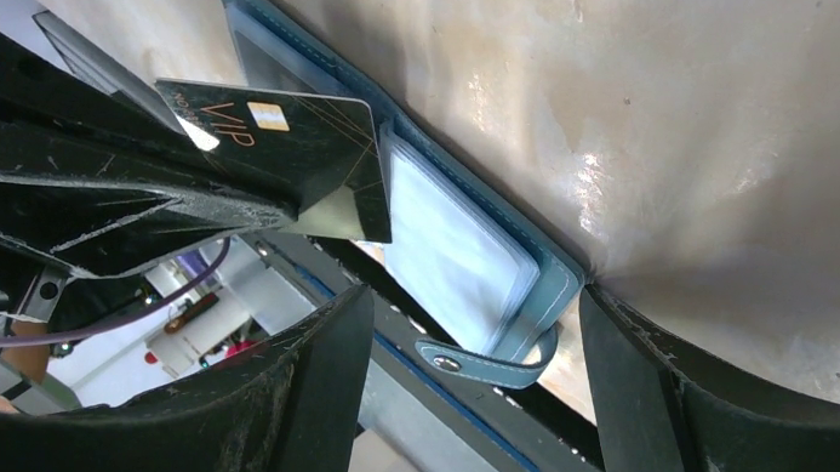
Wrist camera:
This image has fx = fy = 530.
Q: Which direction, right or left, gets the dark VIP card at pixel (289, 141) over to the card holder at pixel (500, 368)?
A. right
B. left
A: A
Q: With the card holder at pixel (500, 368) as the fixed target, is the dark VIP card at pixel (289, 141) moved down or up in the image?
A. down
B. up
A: A
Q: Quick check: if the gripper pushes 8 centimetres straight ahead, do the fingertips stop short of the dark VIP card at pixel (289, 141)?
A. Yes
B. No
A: B
